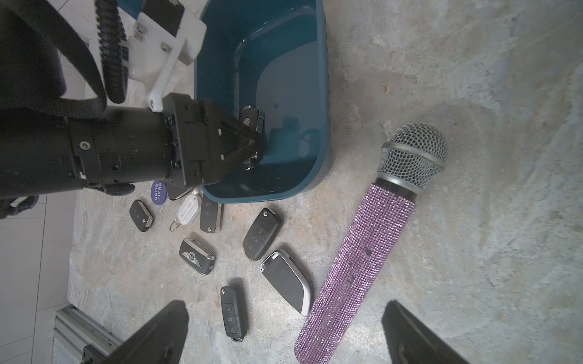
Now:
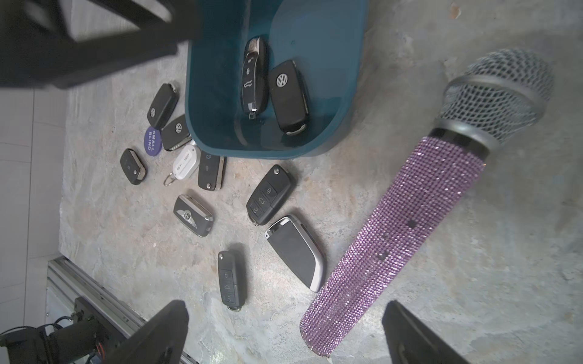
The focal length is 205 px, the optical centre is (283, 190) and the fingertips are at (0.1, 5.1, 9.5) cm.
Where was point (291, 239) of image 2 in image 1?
[281, 270]
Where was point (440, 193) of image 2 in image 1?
[385, 227]
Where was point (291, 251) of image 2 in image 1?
[282, 282]
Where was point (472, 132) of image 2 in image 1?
[399, 181]
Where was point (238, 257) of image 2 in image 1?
[238, 291]
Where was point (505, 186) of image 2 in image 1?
[439, 215]
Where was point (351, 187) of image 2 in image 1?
[327, 222]
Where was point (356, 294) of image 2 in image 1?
[335, 314]
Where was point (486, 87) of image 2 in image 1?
[402, 151]
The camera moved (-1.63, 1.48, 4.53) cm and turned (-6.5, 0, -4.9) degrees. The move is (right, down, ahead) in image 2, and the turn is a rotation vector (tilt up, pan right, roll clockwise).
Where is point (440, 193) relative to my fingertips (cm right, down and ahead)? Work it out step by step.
Match in image 1: (385, 227)
Lens distortion: small
Corrected for the turn = (385, 227) rotated by (6.5, 0, 4.9) degrees = (381, 212)
Shift in x = 381 - 440 = -59 px
Pixels from centre = 381 - 283 = 98 px
Depth = (focal length * move right - pixels from centre * move ahead) / shift = (205 * (-1.63) - 98 * 4.53) / (-59) = (-334.15 - 443.94) / (-59) = -778.09 / (-59) = 13.2 cm
Right of the camera = (x - centre x) * depth / focal length = (440 - 283) * 13.2 / 205 = 10.1 cm
Down from the camera = (y - centre y) * depth / focal length = (193 - 190) * 13.2 / 205 = 0.2 cm
From the fingertips = (right, down, depth) - fingertips = (10.1, 0.2, 13.2) - (0.1, 5.1, 9.5) = (10.0, -4.9, 3.7) cm
Between the fingers? no
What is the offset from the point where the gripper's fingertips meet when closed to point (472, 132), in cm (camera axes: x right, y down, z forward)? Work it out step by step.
Match in image 1: (399, 181)
Lens distortion: small
Corrected for the turn = (399, 181) rotated by (6.5, 0, 4.9) degrees = (401, 168)
Shift in x = 401 - 472 = -71 px
Pixels from centre = 401 - 283 = 118 px
Depth = (focal length * move right - pixels from centre * move ahead) / shift = (205 * (-1.63) - 118 * 4.53) / (-71) = (-334.15 - 534.54) / (-71) = -868.69 / (-71) = 12.2 cm
Right of the camera ~ 11.3 cm
Down from the camera ~ -3.3 cm
From the fingertips = (right, down, depth) - fingertips = (11.3, -3.3, 12.2) - (0.1, 5.1, 9.5) = (11.2, -8.4, 2.7) cm
Between the fingers? no
